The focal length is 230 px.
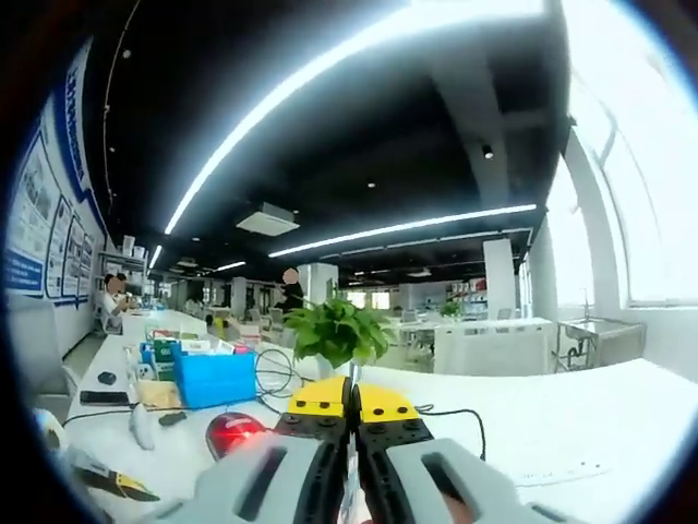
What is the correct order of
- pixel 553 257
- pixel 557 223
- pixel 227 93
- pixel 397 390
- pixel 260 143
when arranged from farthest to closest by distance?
1. pixel 553 257
2. pixel 557 223
3. pixel 260 143
4. pixel 227 93
5. pixel 397 390

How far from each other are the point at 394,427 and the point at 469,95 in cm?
234.7

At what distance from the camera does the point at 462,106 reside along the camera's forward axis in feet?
5.301

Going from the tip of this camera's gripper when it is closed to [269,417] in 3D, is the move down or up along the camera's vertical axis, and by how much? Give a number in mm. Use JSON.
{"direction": "down", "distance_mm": 303}

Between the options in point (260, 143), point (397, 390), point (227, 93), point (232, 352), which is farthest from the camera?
point (260, 143)

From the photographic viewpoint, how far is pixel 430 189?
3.062 m

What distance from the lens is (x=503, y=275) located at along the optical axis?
4303 millimetres

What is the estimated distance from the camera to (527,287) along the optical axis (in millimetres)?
4665

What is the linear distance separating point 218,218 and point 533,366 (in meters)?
4.792

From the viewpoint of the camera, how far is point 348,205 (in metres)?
3.559

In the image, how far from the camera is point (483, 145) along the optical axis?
2073mm

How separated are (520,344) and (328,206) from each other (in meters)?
3.327

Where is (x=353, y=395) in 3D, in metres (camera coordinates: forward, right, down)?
(0.094, -0.004, 0.057)

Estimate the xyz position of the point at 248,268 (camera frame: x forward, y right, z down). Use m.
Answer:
(5.017, -2.711, -0.048)

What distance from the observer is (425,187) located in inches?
118.31

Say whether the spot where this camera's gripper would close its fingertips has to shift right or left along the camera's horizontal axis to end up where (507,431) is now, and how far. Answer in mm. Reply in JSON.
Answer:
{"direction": "right", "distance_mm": 299}

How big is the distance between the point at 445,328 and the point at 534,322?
47.61 inches

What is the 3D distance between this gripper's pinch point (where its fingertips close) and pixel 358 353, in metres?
0.565

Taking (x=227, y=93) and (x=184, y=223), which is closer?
(x=227, y=93)

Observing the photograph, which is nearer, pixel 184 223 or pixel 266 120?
pixel 266 120

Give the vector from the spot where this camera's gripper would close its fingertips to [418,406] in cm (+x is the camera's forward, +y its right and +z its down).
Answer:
(42.1, 14.2, 32.2)

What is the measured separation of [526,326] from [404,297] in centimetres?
280.7

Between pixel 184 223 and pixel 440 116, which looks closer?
pixel 440 116

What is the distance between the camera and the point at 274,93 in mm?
1310

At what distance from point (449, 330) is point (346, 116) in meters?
2.766

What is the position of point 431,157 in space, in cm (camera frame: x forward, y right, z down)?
(242.1, 80.8, -132.3)

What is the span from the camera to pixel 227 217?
3.734 m
